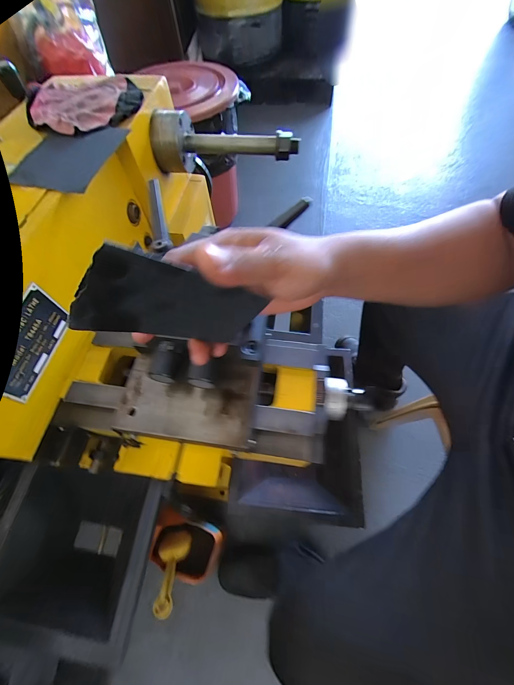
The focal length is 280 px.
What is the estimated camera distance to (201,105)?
1028 millimetres

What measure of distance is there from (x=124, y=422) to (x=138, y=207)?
0.381 metres

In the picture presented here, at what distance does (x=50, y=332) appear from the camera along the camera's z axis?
342mm

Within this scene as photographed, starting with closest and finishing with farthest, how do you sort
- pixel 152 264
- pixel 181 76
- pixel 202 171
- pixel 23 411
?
1. pixel 152 264
2. pixel 23 411
3. pixel 202 171
4. pixel 181 76

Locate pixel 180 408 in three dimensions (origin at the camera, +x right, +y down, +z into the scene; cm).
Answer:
(-8.5, 7.3, 30.6)

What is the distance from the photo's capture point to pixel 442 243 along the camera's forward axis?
0.276 metres

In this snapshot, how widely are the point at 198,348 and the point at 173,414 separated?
0.118m

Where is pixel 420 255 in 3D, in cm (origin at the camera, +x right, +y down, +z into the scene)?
(16.2, -8.6, 27.2)

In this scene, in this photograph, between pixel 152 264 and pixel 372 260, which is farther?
pixel 372 260

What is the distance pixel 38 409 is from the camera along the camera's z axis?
32.5 cm

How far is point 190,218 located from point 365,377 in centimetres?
65.8

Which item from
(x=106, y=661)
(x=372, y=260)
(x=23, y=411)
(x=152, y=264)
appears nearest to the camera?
(x=152, y=264)

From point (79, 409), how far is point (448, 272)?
0.444m

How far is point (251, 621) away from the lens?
0.748 meters

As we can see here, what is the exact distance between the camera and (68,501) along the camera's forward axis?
628mm

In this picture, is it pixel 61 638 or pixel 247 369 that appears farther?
pixel 61 638

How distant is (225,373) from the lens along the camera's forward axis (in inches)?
12.58

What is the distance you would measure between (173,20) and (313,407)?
269.9 centimetres

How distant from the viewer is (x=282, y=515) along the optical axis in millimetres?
714

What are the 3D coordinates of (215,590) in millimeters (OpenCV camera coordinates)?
(-115, 687, 764)

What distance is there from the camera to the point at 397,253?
266mm

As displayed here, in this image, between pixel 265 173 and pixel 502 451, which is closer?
pixel 502 451

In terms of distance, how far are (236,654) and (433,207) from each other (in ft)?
6.315
